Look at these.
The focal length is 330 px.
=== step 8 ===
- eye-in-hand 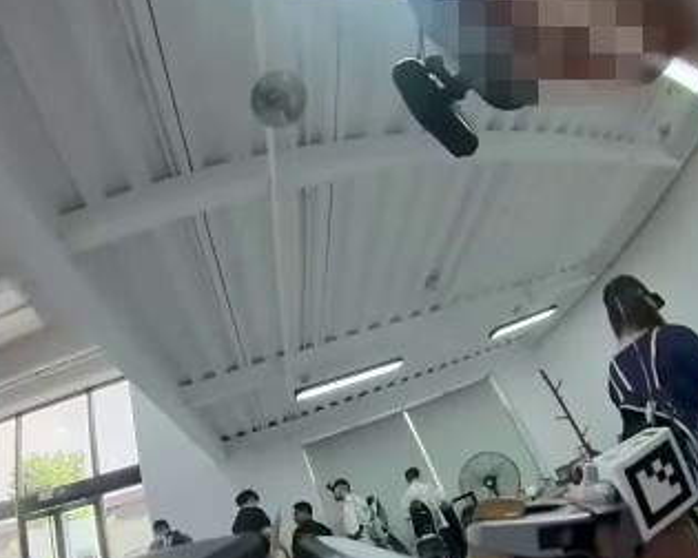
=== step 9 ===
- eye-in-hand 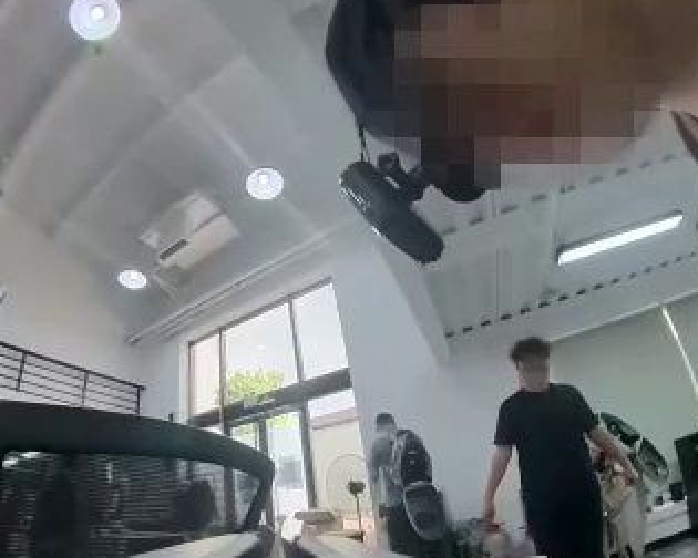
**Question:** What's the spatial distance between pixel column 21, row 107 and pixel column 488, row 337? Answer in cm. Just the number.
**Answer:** 728

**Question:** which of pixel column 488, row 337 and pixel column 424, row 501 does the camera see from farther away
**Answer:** pixel column 488, row 337

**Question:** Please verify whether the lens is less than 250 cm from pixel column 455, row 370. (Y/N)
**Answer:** N

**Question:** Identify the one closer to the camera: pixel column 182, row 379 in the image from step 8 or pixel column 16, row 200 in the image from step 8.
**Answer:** pixel column 16, row 200 in the image from step 8

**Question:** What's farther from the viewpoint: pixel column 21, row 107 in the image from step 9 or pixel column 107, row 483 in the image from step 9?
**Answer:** pixel column 21, row 107 in the image from step 9

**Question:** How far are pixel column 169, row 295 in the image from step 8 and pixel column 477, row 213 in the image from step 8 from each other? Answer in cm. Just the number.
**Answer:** 242

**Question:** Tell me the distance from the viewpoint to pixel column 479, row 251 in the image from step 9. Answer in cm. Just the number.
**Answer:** 263

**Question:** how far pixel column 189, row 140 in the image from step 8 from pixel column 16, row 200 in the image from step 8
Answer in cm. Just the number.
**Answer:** 78

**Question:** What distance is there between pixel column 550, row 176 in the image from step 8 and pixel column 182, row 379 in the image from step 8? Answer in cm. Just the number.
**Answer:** 370

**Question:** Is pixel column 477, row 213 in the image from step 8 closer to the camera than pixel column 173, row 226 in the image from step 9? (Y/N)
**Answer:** Y

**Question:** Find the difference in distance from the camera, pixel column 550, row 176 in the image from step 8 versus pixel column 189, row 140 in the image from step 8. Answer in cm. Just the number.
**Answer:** 145

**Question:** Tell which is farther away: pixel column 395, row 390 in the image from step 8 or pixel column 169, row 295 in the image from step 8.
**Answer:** pixel column 395, row 390 in the image from step 8

